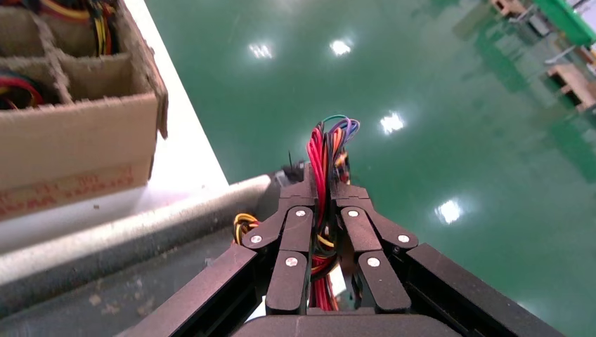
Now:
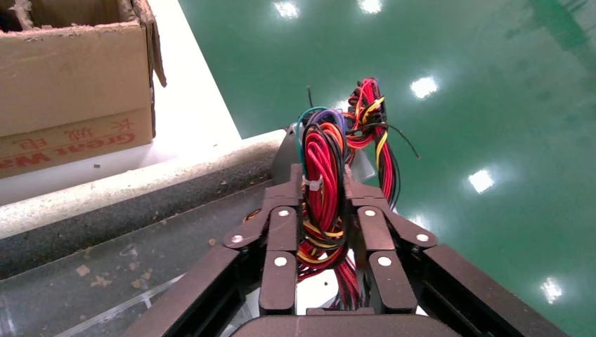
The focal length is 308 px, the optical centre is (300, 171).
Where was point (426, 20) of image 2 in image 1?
[390, 66]
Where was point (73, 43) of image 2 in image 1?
[105, 113]
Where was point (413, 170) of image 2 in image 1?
[383, 203]
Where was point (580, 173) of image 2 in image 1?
[531, 202]
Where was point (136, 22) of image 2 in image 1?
[153, 94]
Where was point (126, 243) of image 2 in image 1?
[132, 275]
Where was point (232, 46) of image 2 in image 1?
[213, 88]
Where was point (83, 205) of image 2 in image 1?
[105, 242]
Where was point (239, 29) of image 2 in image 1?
[219, 72]
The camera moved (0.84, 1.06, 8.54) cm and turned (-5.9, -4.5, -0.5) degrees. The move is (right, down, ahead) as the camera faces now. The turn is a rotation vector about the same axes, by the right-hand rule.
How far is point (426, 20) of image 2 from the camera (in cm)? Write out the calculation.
Same point in image 1: (390, 66)
Lens distortion: small
Without the rotation = (390, 66) rotated by (5.9, 4.5, 0.5) degrees = (423, 27)
Parallax in y = 27 - 20 = 7 px, too small to triangulate
Depth ≈ 221.0 cm
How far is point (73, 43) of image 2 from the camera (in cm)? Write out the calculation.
Same point in image 1: (105, 113)
Lens distortion: small
Without the rotation = (105, 113) rotated by (5.9, 4.5, 0.5) degrees = (134, 81)
Parallax in x = 134 - 73 = 61 px
Pixels from centre = 134 - 300 = -166 px
Depth = (focal length × move right - pixels from centre × move ahead) / parallax = (308 × 0.84 - (-166) × 8.54) / 61 = (258.72 - (-1417.64)) / 61 = 1676.36 / 61 = 27.5 cm
